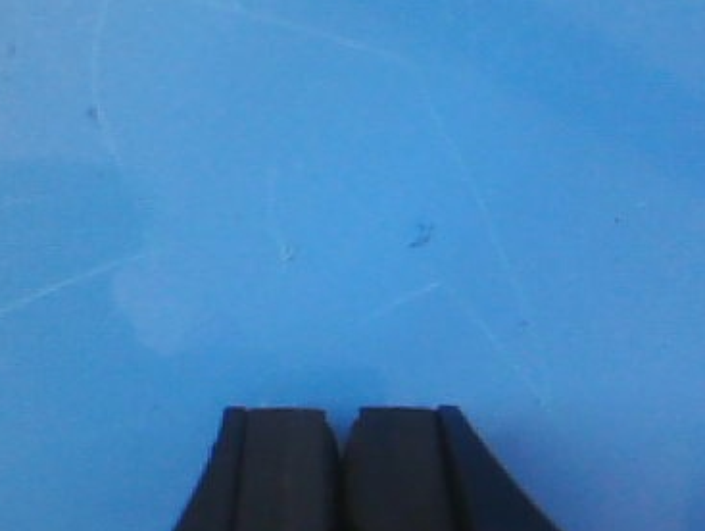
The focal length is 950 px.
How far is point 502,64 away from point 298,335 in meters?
0.043

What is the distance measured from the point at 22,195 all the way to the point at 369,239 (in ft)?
0.144

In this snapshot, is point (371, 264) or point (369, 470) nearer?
point (369, 470)

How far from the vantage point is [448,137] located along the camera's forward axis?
121 millimetres

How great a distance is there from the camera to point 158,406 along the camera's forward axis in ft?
0.403

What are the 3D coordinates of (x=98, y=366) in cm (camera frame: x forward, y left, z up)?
(12.2, 3.2, -1.3)

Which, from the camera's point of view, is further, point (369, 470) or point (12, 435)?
point (12, 435)

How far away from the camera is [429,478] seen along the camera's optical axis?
0.097m

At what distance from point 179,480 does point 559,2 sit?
78 mm

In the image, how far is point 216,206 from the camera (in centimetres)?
12.0

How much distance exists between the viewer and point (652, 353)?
0.419 ft

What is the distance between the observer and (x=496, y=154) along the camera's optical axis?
0.401ft

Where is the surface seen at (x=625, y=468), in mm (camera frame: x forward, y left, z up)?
(129, -36, -27)

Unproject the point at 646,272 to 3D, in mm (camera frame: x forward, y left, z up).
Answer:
(126, -38, -1)

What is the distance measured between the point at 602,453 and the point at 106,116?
78 millimetres

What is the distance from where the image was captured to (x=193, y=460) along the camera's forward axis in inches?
4.89

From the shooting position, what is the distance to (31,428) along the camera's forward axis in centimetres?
12.2

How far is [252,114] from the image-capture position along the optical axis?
4.66 inches

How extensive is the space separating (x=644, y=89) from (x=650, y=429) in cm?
4.5

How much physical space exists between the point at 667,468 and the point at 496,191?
44 millimetres
